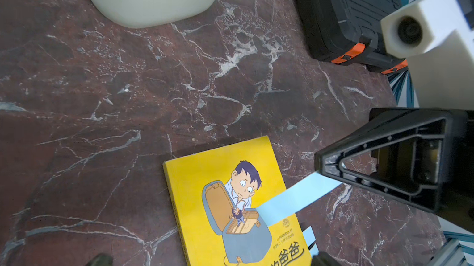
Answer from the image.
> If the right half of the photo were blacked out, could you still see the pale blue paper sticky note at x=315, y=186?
No
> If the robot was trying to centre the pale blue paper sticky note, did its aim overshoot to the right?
No
